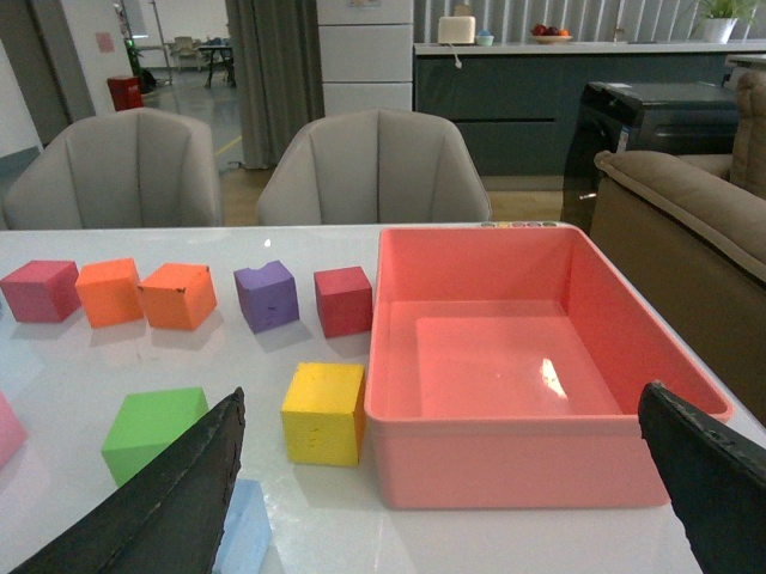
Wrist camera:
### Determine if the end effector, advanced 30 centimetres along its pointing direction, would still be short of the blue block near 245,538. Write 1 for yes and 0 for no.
0

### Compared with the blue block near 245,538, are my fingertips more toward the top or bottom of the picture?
top

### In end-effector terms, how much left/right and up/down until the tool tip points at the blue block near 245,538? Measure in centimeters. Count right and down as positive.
-9.8, +22.1

